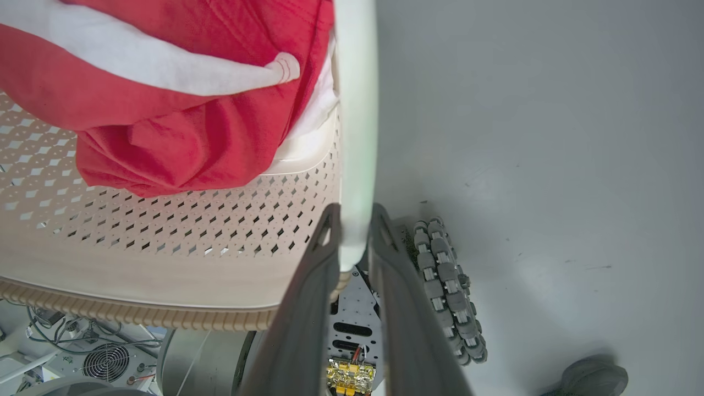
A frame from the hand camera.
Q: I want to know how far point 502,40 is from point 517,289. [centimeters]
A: approx 43 cm
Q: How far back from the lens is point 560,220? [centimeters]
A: Point 560,220 sits about 43 cm away.
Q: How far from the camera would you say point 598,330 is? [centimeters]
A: That's 52 cm.
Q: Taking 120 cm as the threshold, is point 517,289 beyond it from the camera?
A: nope
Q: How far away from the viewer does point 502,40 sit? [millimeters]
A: Somewhere near 343 mm.
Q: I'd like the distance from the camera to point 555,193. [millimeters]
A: About 415 mm from the camera.
